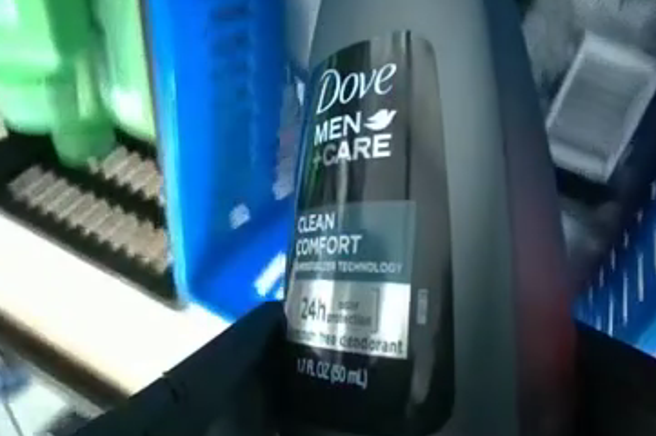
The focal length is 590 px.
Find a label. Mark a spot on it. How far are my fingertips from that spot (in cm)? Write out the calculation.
Where the fingertips would meet: at (411, 330), depth: about 11.0 cm
Label: at (371, 275), depth: about 7.3 cm
Ahead = object depth - fingertip depth = 7.3 - 11.0 = -3.7 cm
Right of the fingertips: about -0.8 cm
Down from the fingertips: about -1.3 cm
Distance = sqrt(ahead^2 + right^2 + down^2) = sqrt((-3.7)^2 + (-0.8)^2 + (-1.3)^2) = 4.0 cm
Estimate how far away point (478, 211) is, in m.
0.07
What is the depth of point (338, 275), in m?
0.07
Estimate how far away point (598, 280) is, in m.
0.14
